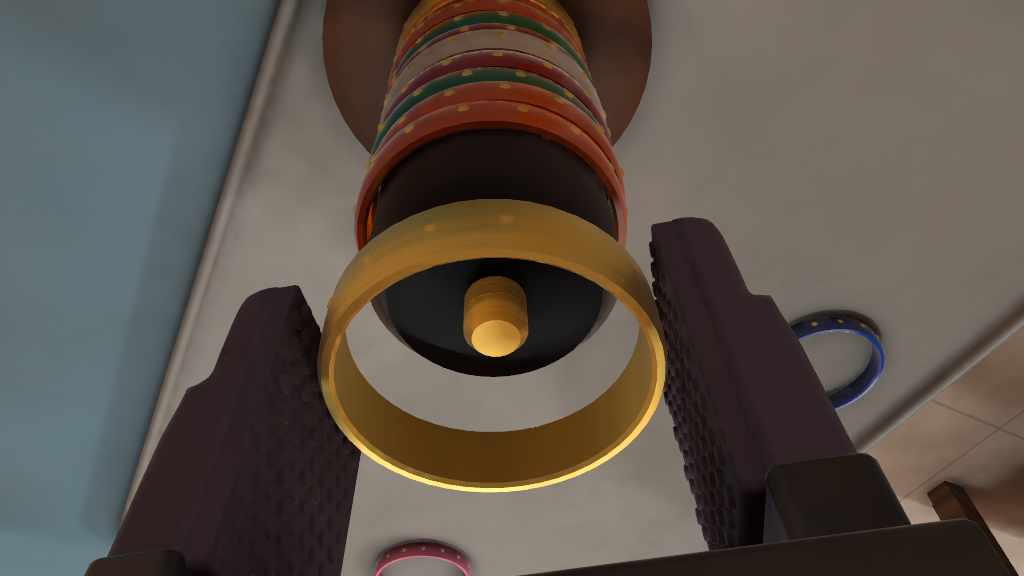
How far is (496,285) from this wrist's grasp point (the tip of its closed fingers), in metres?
0.009

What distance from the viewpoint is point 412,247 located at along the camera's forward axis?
0.349 feet

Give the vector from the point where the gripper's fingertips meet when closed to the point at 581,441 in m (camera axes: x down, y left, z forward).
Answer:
(0.021, -0.017, 0.008)

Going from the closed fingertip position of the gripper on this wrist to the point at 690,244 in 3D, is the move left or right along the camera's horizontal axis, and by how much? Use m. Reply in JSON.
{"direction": "right", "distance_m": 0.031}

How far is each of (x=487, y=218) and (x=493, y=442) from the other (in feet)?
0.187

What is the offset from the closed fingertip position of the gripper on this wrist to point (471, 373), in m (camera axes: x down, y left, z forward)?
(0.009, 0.005, 0.020)

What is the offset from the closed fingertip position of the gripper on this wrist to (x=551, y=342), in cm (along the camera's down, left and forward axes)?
(0.3, -1.2, 1.5)

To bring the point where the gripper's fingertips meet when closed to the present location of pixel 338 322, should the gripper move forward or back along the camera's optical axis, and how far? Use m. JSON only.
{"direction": "back", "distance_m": 0.020}

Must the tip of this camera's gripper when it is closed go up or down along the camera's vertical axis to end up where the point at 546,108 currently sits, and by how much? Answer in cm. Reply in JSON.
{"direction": "up", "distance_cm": 4.5}

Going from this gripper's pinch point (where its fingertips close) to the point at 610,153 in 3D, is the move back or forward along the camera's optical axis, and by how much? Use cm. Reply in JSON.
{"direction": "forward", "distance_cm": 2.3}

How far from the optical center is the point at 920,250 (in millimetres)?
306

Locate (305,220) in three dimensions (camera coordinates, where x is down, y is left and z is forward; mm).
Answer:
(-27, 83, 285)

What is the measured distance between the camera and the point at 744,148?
0.272 m

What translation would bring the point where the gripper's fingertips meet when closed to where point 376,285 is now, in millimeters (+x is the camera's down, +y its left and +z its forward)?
(-9, 17, -24)

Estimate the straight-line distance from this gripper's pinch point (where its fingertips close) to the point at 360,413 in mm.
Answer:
28

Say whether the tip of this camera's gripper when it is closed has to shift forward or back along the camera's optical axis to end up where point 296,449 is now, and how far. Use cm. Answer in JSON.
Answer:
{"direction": "back", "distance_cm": 2.1}

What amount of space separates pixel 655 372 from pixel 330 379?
0.055m

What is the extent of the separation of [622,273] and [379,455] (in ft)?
0.188

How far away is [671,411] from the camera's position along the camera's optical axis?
0.417ft

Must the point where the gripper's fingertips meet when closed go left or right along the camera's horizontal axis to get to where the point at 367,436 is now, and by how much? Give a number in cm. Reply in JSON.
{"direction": "left", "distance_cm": 2.3}
